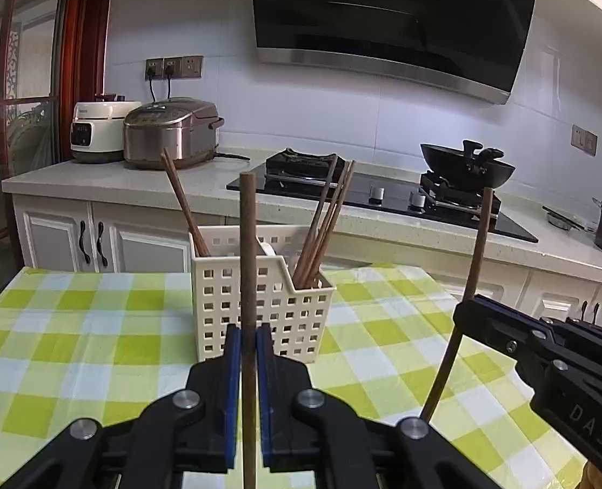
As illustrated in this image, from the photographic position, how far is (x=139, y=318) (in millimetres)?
412

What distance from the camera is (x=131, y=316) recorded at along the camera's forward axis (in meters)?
0.412

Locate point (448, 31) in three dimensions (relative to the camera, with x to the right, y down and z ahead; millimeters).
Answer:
(495, -661, 822)

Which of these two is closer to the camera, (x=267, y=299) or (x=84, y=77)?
(x=267, y=299)

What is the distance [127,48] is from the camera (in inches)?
43.46

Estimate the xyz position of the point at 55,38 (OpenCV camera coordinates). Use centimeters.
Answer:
(-98.9, -90.6, 92.2)

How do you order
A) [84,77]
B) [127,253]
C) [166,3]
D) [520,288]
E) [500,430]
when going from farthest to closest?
1. [84,77]
2. [166,3]
3. [127,253]
4. [520,288]
5. [500,430]

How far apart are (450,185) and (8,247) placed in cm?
156.6

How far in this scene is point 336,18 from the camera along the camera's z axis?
864mm

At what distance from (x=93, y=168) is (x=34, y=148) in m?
0.470

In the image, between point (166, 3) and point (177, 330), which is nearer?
point (177, 330)

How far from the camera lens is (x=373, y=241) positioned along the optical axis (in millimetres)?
684

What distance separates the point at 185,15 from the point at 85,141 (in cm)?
64.7

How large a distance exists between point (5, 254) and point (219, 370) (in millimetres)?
1392

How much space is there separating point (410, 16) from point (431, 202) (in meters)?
0.580

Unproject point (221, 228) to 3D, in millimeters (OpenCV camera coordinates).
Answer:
(-87, -18, 362)

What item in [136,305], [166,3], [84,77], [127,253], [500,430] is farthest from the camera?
[84,77]

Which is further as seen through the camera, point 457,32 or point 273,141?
point 273,141

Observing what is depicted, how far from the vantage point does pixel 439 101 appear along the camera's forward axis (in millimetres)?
1081

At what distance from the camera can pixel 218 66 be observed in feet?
3.664

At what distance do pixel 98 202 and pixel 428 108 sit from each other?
3.697 feet

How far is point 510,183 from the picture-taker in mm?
1149

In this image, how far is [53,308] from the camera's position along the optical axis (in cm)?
38.4
